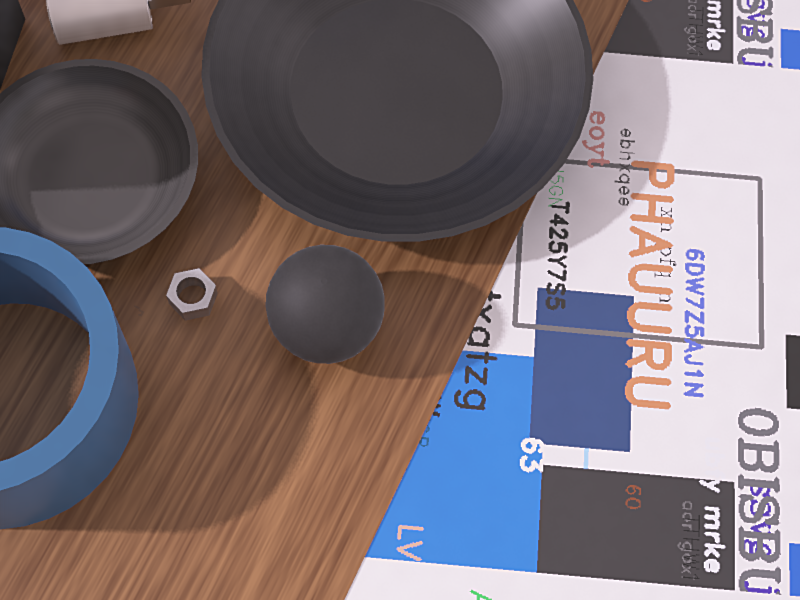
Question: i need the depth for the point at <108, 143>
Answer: ~55.7 centimetres.

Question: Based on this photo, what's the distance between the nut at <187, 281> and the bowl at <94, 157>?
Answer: ~6.5 centimetres.

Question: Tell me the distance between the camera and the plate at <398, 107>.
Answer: ~56.7 centimetres.

